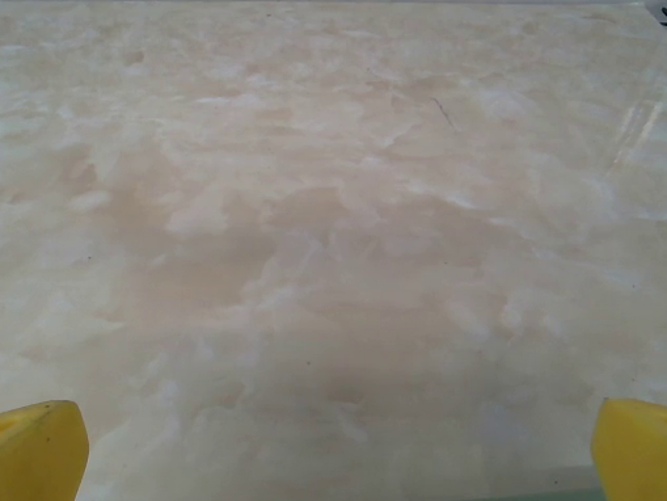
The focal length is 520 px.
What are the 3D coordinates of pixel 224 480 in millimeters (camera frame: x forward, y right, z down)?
(165, -34, 73)

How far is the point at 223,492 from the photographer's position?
0.163 m

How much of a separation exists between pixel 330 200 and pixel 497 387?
11.2 centimetres

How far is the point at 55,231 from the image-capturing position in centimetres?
23.2

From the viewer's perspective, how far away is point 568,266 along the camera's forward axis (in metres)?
0.222

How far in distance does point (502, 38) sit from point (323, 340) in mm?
266

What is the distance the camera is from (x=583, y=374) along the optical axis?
0.622ft

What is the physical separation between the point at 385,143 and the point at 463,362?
0.130 metres

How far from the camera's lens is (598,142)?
0.914ft

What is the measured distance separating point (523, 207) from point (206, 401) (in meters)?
0.166

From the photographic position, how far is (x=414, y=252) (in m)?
0.227

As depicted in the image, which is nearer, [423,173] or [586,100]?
[423,173]

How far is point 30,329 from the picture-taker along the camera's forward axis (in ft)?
0.654

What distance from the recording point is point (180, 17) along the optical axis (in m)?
0.364

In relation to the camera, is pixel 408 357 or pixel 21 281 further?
pixel 21 281

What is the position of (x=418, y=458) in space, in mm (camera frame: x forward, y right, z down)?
(170, 28, 68)

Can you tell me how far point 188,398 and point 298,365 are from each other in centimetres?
4.0

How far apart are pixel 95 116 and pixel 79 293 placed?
125mm

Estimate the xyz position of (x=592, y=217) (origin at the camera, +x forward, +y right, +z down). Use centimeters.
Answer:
(24.1, 12.3, -1.6)

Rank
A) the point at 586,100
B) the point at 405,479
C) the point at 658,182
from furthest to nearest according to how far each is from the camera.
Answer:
1. the point at 586,100
2. the point at 658,182
3. the point at 405,479

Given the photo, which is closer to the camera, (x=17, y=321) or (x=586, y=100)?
(x=17, y=321)

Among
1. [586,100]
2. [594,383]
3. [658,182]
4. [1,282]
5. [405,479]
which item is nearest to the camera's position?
[405,479]

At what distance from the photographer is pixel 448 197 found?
9.80 inches
